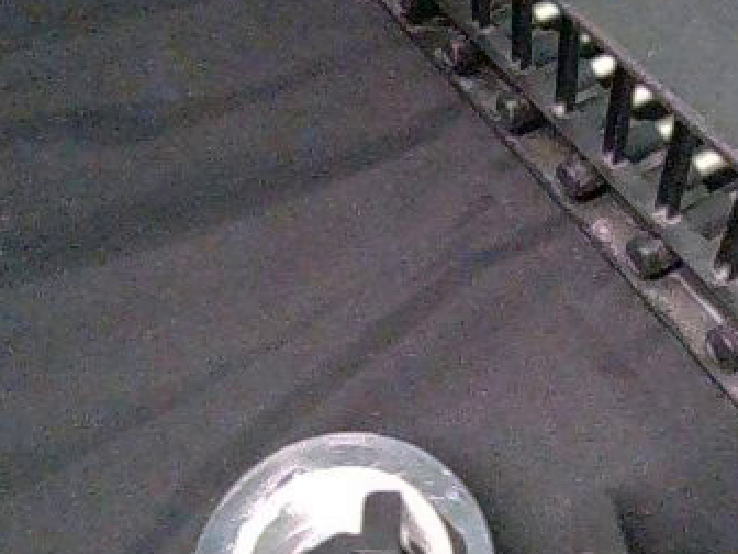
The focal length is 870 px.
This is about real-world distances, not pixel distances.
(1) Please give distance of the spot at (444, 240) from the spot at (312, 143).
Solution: roughly 5.8 cm
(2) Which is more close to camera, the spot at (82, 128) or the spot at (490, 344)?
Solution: the spot at (490, 344)
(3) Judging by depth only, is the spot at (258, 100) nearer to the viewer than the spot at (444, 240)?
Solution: no
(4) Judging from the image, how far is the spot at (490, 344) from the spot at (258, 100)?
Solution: roughly 12.1 cm
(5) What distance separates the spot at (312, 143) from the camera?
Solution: roughly 27.3 cm
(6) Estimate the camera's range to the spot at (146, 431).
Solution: roughly 22.1 cm
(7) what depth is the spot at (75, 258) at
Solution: roughly 25.8 cm
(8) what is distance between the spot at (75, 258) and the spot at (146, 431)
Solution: roughly 6.4 cm
